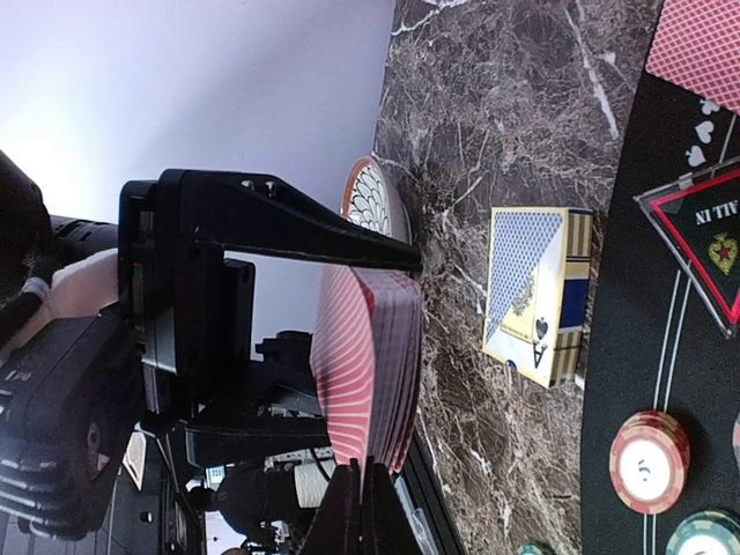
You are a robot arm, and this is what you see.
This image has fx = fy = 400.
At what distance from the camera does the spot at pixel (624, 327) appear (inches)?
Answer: Its depth is about 5.9 inches.
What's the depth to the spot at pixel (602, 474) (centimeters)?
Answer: I'd estimate 15.4 centimeters.
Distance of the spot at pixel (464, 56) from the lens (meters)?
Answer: Somewhere near 0.275 meters.
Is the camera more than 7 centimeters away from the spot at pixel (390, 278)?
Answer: yes
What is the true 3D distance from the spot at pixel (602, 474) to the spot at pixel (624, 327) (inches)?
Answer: Roughly 2.9 inches in a straight line.
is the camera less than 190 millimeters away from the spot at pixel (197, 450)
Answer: yes
